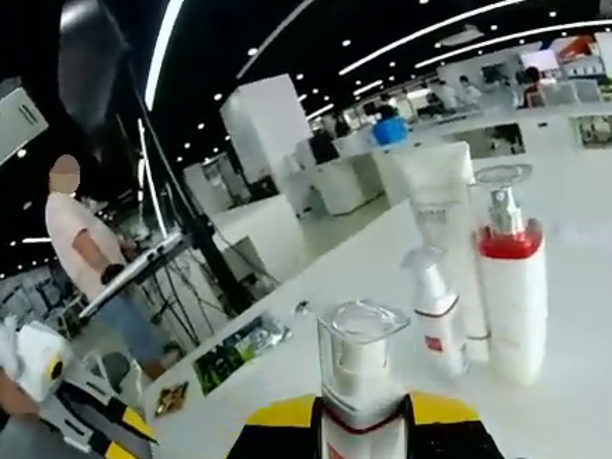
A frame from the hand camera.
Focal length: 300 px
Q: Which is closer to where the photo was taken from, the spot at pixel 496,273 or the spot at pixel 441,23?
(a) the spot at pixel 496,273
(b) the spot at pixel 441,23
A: a
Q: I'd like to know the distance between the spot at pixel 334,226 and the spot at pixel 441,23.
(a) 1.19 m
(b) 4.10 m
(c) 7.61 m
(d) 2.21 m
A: b
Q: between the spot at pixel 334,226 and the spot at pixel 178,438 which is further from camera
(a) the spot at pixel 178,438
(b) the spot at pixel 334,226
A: b
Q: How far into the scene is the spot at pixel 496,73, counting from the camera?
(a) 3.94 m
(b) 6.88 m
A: a
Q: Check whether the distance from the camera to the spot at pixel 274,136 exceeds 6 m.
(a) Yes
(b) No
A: b
